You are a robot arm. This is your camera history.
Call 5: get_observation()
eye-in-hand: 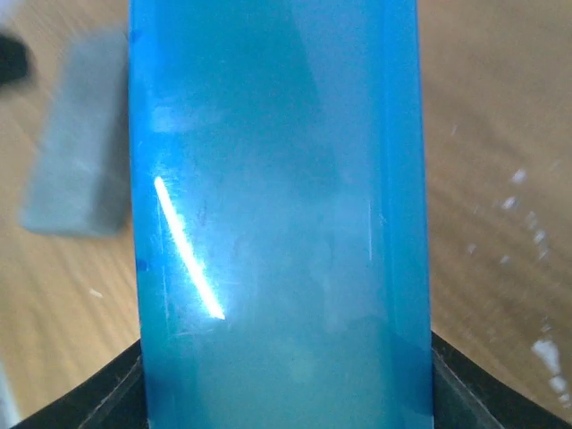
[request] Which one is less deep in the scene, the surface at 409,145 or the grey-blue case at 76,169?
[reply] The surface at 409,145 is closer.
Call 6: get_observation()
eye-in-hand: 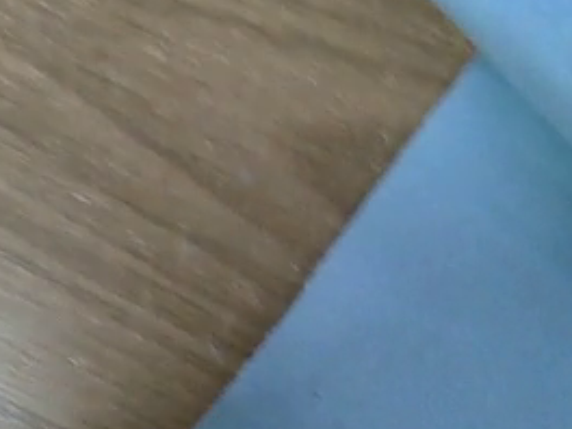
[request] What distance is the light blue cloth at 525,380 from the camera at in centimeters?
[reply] 10.1 centimetres.
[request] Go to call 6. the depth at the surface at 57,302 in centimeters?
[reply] Roughly 9.6 centimetres.
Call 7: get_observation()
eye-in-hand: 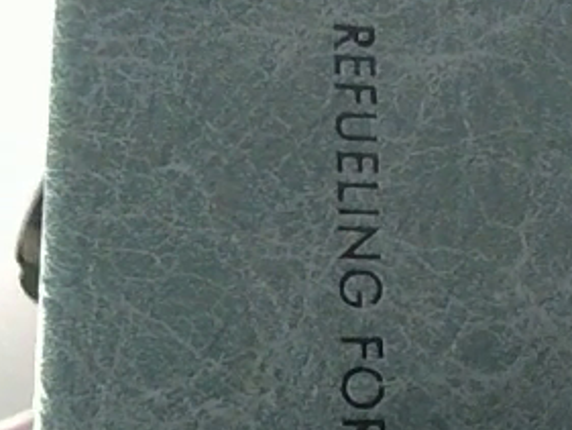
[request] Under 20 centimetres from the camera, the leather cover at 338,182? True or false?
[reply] True.
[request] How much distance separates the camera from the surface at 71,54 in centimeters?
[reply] 8.8 centimetres from the camera.
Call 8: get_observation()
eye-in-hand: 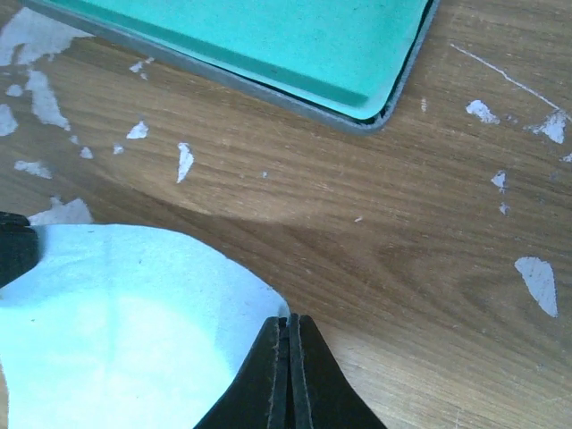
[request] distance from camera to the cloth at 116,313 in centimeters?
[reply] The camera is 13.9 centimetres from the cloth at 116,313.
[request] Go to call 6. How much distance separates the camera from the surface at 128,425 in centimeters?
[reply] Depth: 9.8 centimetres.
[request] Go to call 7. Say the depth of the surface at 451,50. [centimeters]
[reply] Roughly 9.3 centimetres.
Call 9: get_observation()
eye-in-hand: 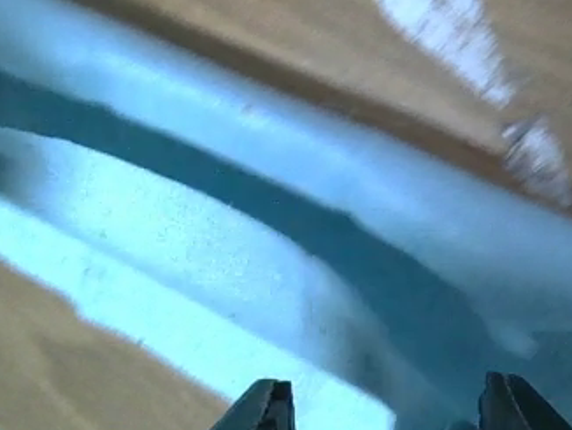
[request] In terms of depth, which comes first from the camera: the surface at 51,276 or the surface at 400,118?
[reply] The surface at 400,118 is nearer the lens.
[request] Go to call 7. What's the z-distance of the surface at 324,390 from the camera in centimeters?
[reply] Close to 8.2 centimetres.
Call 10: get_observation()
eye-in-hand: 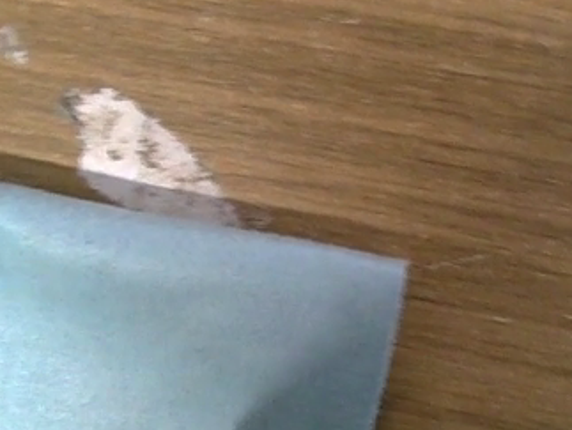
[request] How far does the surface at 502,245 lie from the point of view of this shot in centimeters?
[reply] Close to 8.6 centimetres.
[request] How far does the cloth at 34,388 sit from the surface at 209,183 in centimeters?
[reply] ~4.0 centimetres
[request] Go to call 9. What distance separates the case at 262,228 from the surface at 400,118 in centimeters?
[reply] Straight line: 2.8 centimetres.
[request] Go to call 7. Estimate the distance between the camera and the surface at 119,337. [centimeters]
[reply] 8.2 centimetres.
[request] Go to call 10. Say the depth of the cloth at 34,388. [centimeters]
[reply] 10.0 centimetres or so.
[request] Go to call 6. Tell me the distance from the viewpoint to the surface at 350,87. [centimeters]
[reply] It's about 9.7 centimetres away.
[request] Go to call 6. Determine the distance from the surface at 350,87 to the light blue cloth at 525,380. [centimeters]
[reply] That's roughly 3.9 centimetres.
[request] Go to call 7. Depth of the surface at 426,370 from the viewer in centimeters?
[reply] The camera is 8.4 centimetres from the surface at 426,370.
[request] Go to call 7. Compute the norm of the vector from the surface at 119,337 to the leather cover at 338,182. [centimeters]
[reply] Roughly 2.8 centimetres.
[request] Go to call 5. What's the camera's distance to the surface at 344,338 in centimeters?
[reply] The depth is 6.2 centimetres.
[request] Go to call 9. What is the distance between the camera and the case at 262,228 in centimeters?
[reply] I'd estimate 11.0 centimetres.
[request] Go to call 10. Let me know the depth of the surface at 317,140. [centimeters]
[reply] Somewhere near 8.7 centimetres.
